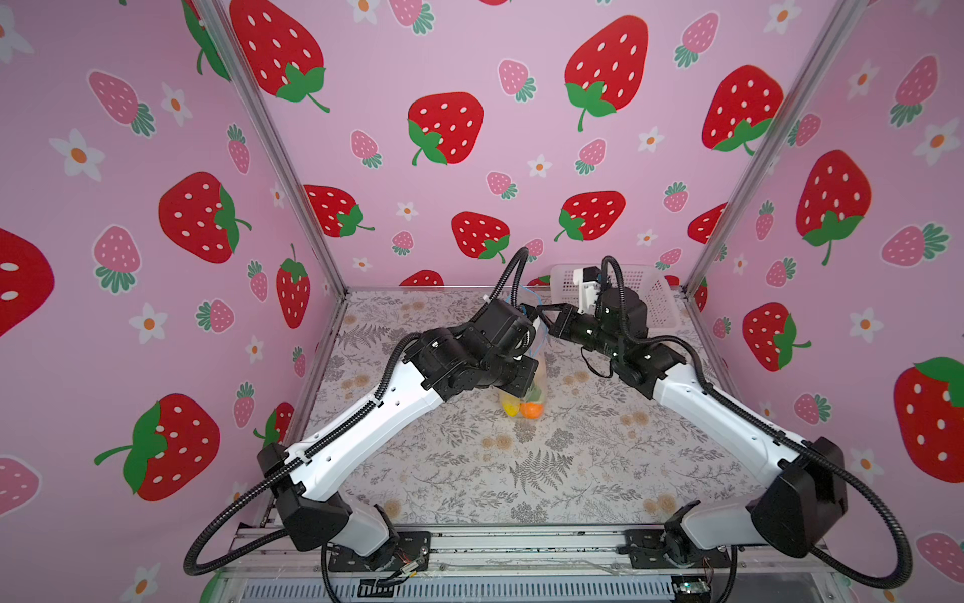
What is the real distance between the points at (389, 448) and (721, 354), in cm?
100.5
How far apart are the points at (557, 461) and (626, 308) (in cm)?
47.5
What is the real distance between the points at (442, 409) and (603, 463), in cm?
42.3
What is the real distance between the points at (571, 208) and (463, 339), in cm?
69.0
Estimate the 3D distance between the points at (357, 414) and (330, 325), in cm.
88.4
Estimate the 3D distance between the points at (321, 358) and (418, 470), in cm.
49.9
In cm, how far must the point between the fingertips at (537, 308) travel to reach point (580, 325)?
12.0
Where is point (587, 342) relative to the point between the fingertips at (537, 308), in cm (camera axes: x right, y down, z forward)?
7.7, 6.7, -10.0
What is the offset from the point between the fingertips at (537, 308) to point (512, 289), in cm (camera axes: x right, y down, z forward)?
-5.9, -2.3, -17.0
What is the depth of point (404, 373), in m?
0.45
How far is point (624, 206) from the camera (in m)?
1.05
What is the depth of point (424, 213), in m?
1.07
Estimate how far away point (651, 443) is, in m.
0.91
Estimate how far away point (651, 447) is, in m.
0.90
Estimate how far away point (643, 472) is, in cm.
86.1
